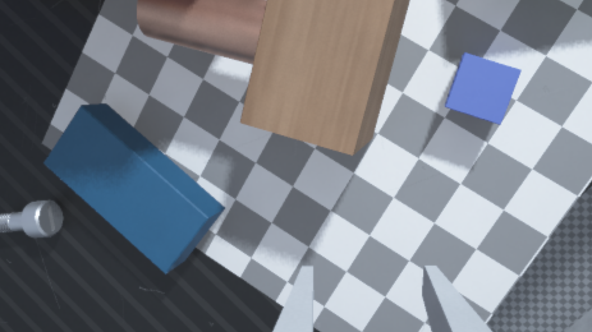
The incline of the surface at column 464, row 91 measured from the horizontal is 0°.
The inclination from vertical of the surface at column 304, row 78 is 90°.
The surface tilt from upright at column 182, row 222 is 90°.
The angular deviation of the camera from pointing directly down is 18°.
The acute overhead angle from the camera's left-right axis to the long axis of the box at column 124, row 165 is 38°.
